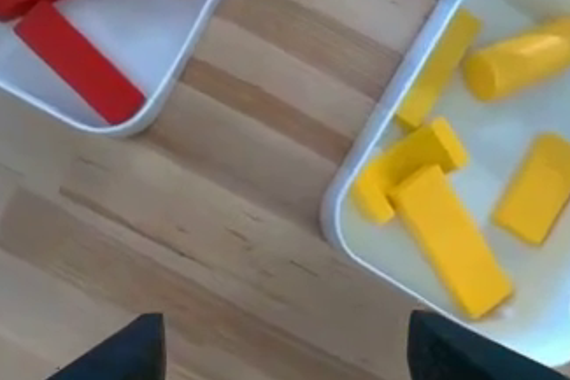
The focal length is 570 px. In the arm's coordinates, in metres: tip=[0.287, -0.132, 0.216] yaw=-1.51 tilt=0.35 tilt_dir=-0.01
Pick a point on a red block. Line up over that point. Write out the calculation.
Red block: at (46, 32)
Going straight down, the gripper lands at: (246, 266)
Offset right in the picture ≈ -0.110 m
Offset up in the picture ≈ 0.130 m
Picture right, in the arm's axes = (cos(yaw), sin(yaw)) = (cos(-1.51), sin(-1.51)) = (0.061, -0.998)
Picture up, in the arm's axes = (-sin(yaw), cos(yaw)) = (0.998, 0.061)
Move = offset right · picture right + offset up · picture up = -0.110 · (0.061, -0.998) + 0.130 · (0.998, 0.061) = (0.123, 0.118) m
Goal = tip + move = (0.287, -0.132) + (0.123, 0.118) = (0.410, -0.014) m
Length of the move = √(0.123² + 0.118²) = 0.170 m
Lined up before moving (within 0.02 m)? 0.170 ≥ 0.02, so no
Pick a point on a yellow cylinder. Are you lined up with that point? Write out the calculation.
Yellow cylinder: at (534, 55)
Going straight down, the gripper lands at: (246, 266)
Offset right in the picture ≈ 0.163 m
Offset up in the picture ≈ 0.122 m
Picture right, in the arm's axes = (cos(yaw), sin(yaw)) = (cos(-1.51), sin(-1.51)) = (0.061, -0.998)
Picture up, in the arm's axes = (-sin(yaw), cos(yaw)) = (0.998, 0.061)
Move = offset right · picture right + offset up · picture up = 0.163 · (0.061, -0.998) + 0.122 · (0.998, 0.061) = (0.132, -0.155) m
Goal = tip + move = (0.287, -0.132) + (0.132, -0.155) = (0.419, -0.287) m
Length of the move = √(0.132² + (-0.155)²) = 0.204 m
Lined up (within 0.02 m)? 0.204 ≥ 0.02, so no
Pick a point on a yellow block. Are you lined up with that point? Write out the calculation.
Yellow block: at (553, 167)
Going straight down, the gripper lands at: (246, 266)
Offset right in the picture ≈ 0.186 m
Offset up in the picture ≈ 0.062 m
Picture right, in the arm's axes = (cos(yaw), sin(yaw)) = (cos(-1.51), sin(-1.51)) = (0.061, -0.998)
Picture up, in the arm's axes = (-sin(yaw), cos(yaw)) = (0.998, 0.061)
Move = offset right · picture right + offset up · picture up = 0.186 · (0.061, -0.998) + 0.062 · (0.998, 0.061) = (0.073, -0.182) m
Goal = tip + move = (0.287, -0.132) + (0.073, -0.182) = (0.360, -0.314) m
Length of the move = √(0.073² + (-0.182)²) = 0.196 m
Lined up (within 0.02 m)? 0.196 ≥ 0.02, so no
